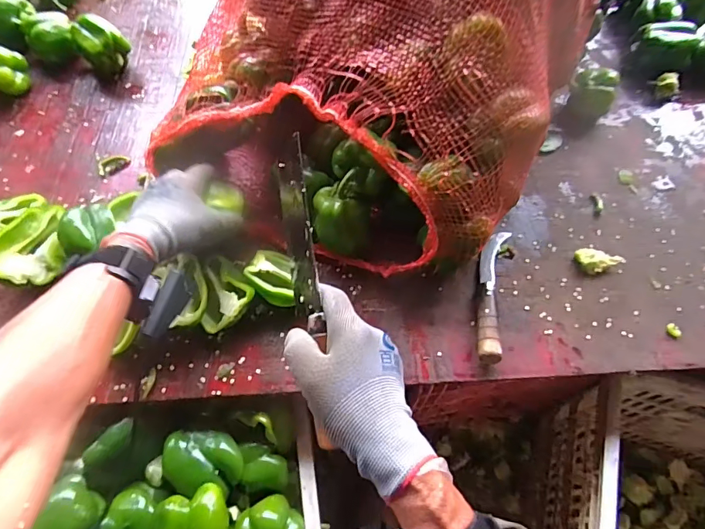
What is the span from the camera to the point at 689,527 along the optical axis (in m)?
0.665

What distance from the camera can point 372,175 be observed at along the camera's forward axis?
1.644 feet

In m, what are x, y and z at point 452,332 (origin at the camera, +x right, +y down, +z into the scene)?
(0.116, 0.078, 0.518)

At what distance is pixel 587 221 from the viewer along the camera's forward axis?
0.603 m

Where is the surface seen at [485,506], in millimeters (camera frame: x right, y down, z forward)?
(220, 399, 739)

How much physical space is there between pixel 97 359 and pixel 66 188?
1.301 ft

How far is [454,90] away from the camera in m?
0.468

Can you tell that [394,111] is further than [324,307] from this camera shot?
Yes

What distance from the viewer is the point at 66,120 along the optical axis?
668 millimetres

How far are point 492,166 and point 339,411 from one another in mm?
309

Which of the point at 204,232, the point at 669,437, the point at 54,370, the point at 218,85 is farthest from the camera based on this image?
the point at 669,437

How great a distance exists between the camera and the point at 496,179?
48.5 centimetres

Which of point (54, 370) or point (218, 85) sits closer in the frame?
point (54, 370)

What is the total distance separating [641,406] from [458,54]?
54.2 centimetres

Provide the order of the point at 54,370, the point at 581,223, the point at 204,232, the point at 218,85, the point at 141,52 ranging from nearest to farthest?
1. the point at 54,370
2. the point at 204,232
3. the point at 218,85
4. the point at 581,223
5. the point at 141,52

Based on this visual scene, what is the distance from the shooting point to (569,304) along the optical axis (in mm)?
536

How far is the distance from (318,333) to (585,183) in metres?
0.487

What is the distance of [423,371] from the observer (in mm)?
490

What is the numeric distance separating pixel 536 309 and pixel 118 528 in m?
0.499

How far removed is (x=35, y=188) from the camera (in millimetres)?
614

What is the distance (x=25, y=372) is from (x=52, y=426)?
38mm

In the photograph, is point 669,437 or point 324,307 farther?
point 669,437

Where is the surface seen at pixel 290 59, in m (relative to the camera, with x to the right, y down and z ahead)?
(-0.072, -0.238, 0.520)
